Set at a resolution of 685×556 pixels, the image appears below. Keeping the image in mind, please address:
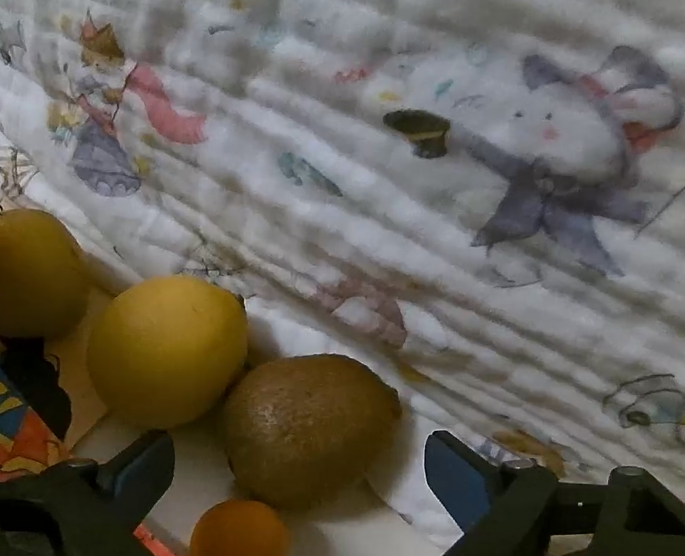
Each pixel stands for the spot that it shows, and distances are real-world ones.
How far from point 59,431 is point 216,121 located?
13.2 centimetres

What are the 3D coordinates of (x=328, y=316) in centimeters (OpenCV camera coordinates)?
(-0.5, 1.4, 18.5)

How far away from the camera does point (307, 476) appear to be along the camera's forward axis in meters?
0.17

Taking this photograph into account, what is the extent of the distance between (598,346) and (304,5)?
0.12 meters

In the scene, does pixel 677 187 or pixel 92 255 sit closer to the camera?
pixel 677 187

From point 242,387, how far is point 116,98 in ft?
0.40

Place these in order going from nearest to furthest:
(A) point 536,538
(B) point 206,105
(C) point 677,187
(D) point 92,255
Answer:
(A) point 536,538 < (C) point 677,187 < (B) point 206,105 < (D) point 92,255

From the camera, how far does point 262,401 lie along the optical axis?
0.567ft

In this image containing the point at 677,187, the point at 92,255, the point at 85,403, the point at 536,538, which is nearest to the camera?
the point at 536,538

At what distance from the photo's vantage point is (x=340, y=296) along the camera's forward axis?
17.4 cm

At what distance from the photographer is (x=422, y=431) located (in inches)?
7.78

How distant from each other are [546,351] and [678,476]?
72 millimetres

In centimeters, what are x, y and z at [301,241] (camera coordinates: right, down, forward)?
(-1.4, -1.2, 16.9)

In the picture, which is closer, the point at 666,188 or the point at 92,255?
the point at 666,188

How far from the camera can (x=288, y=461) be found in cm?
16.5

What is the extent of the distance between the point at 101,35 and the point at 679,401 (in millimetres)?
232

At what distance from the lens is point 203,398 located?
0.558 ft

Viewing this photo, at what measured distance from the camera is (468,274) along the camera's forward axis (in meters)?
0.14

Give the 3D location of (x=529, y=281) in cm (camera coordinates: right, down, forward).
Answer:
(5.2, 0.0, 13.4)

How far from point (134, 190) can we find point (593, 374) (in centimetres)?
18.6

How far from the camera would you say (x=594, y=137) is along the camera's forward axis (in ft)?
0.35

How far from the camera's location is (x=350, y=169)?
0.15m

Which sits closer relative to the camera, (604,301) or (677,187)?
(677,187)
